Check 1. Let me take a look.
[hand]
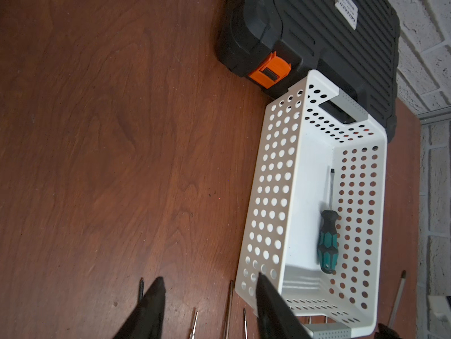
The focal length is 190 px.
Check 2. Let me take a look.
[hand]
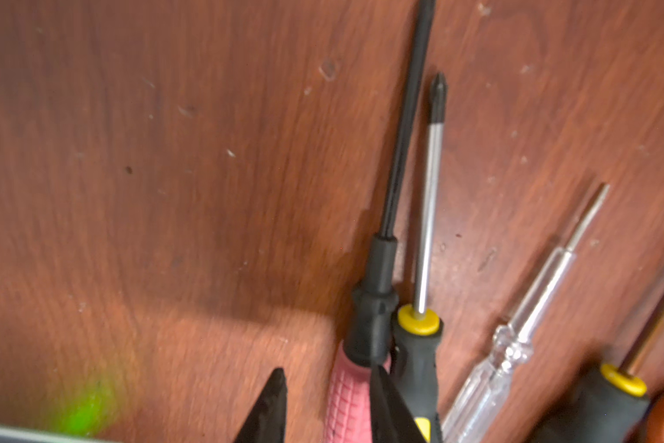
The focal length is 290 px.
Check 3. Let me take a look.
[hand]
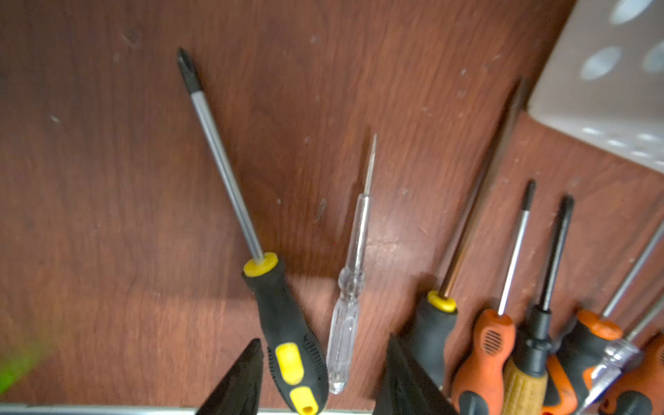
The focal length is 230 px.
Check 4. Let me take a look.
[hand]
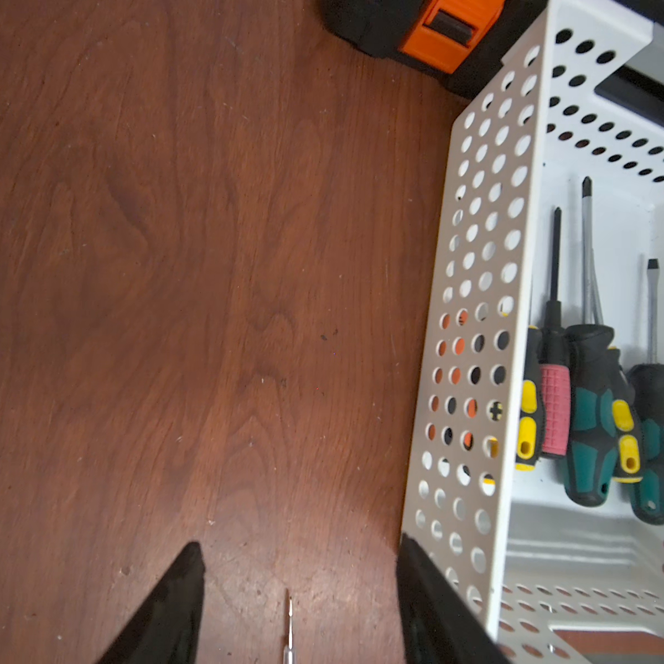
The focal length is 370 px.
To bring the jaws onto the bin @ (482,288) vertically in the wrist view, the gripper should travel 25 mm up.
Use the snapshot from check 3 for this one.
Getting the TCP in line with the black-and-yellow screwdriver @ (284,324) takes 17 mm to the left and 3 mm up.
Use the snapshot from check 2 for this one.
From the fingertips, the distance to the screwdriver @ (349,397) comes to 17 mm.
